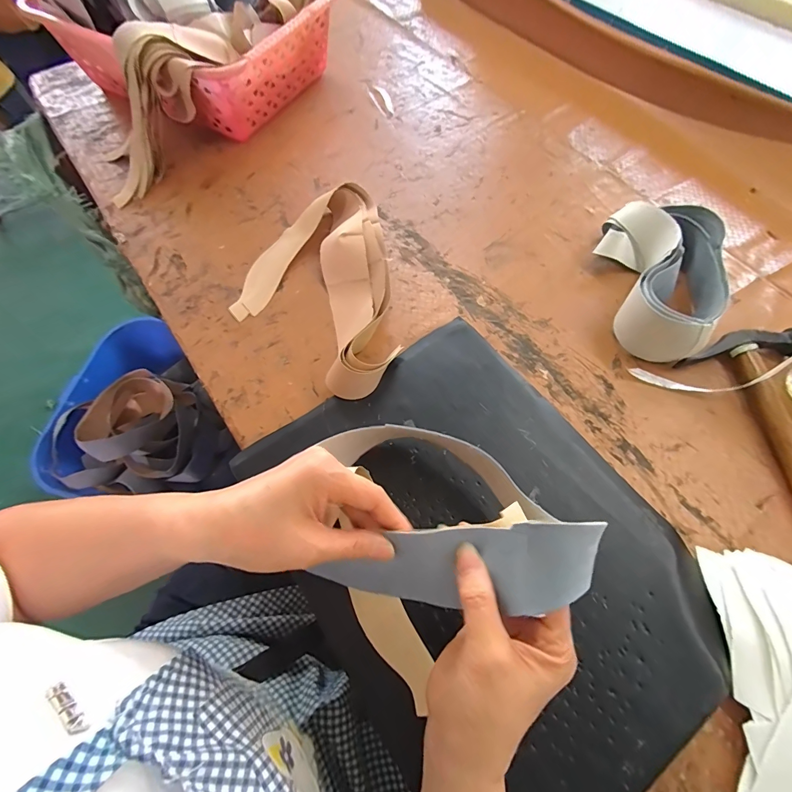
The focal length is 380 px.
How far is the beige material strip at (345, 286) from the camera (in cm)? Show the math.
Edge pixels: (347, 183), (241, 321)
Actual span ≈ 21.9 cm
Apparent span = √((347 − 241)² + (321 − 183)²) = 174 px
Depth = focal length × actual span ÷ apparent span = 380 × 21.9 ÷ 174 = 47.8 cm
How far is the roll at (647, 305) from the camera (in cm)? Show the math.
Edge pixels: (664, 206), (664, 363)
Actual span ≈ 19.9 cm
Apparent span = 363 − 206 = 157 px
Depth = focal length × actual span ÷ apparent span = 380 × 19.9 ÷ 157 = 48.2 cm
